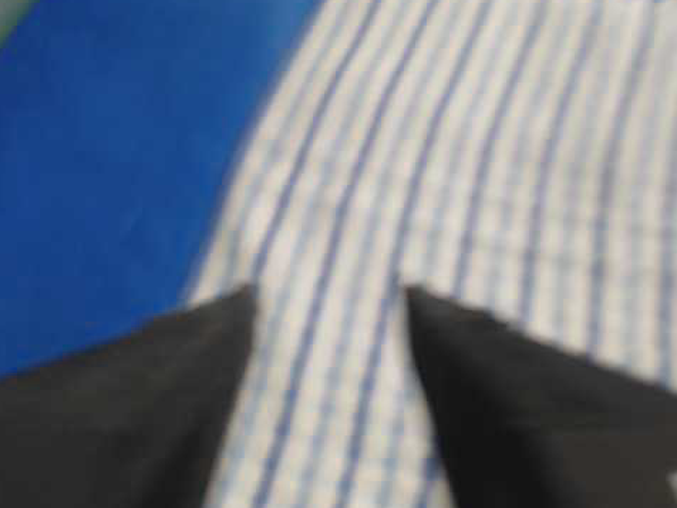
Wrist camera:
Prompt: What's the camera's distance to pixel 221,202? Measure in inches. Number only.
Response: 14.9

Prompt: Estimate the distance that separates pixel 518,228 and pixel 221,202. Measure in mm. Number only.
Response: 123

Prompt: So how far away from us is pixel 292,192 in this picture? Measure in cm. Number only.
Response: 38.1

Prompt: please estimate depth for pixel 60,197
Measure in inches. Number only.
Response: 14.9

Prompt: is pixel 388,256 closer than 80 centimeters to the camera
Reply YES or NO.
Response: YES.

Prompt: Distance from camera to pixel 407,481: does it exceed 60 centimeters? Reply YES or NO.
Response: NO.

